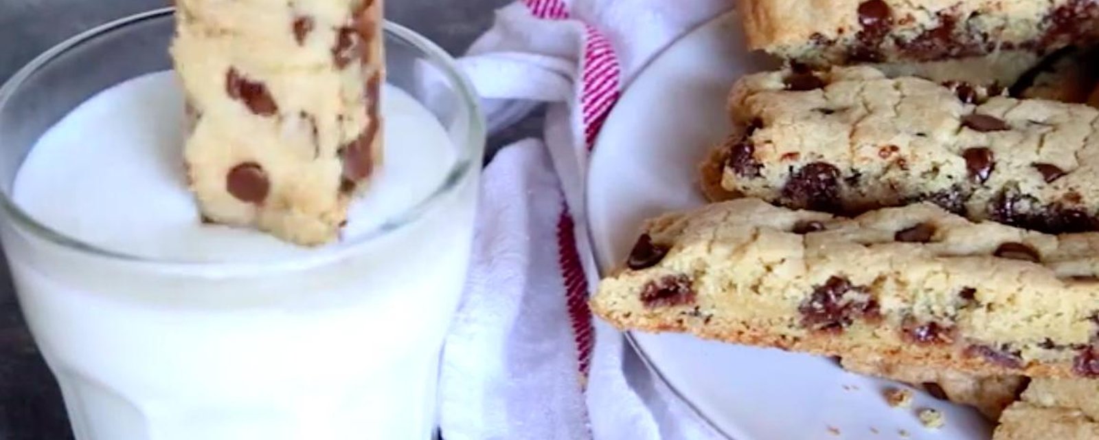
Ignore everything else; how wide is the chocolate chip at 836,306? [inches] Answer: 0.4
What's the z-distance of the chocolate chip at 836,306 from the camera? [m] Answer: 0.413
